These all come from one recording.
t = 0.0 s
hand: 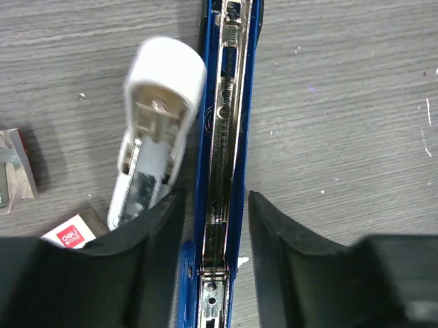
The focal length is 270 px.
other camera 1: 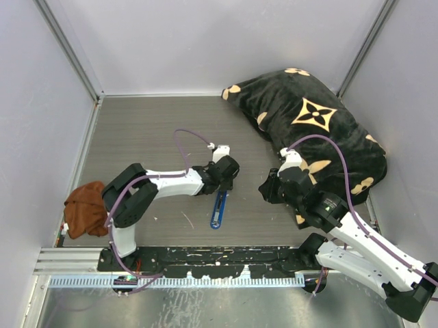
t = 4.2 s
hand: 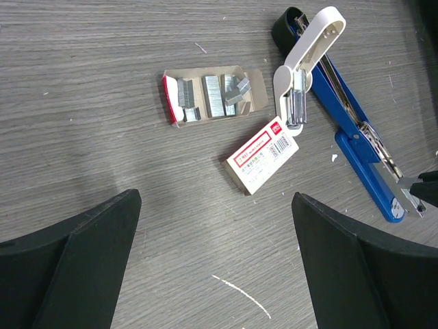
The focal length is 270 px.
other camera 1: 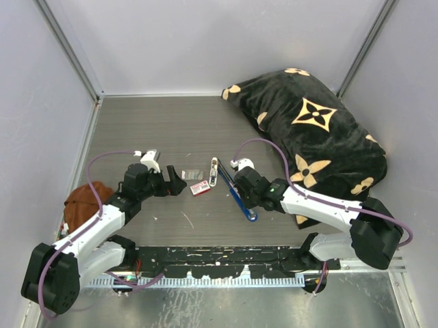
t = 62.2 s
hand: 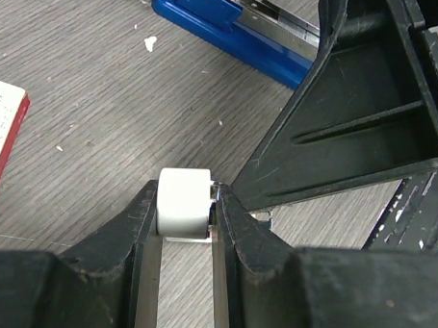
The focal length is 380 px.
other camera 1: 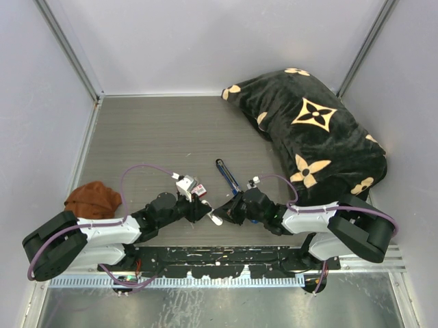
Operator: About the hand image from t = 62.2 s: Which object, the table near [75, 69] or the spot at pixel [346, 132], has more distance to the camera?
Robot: the table near [75, 69]
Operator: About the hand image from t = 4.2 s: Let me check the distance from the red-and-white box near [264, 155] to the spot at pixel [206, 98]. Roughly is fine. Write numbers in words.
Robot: seven centimetres
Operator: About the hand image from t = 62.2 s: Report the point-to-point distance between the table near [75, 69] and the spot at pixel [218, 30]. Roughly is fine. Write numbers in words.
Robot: nine centimetres
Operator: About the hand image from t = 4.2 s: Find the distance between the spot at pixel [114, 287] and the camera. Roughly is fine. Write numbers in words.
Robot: eleven centimetres
